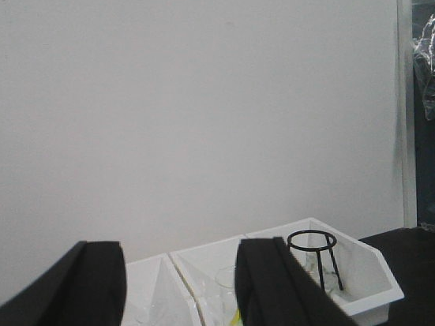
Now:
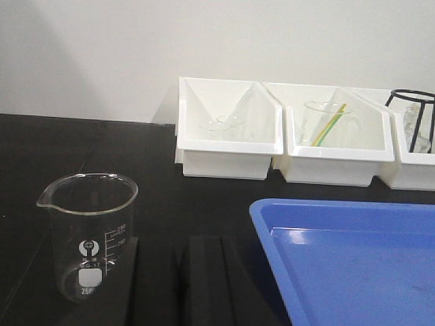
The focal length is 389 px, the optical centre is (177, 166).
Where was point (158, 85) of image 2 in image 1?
hidden
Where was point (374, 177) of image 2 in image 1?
out of view
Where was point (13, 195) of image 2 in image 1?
out of view
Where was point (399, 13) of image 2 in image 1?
[269, 155]
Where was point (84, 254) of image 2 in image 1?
out of view
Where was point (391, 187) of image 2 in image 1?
out of view
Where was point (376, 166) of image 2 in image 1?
out of view
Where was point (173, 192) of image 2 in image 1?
out of view
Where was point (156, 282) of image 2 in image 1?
on the gripper
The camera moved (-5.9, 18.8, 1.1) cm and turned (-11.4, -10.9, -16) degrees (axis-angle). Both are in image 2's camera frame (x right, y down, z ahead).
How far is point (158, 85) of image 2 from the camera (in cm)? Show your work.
In image 1: hidden, so can't triangulate
Estimated depth ≈ 80.7 cm
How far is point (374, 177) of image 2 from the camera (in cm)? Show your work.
In image 1: out of view, so can't triangulate
Estimated depth ≈ 63.2 cm
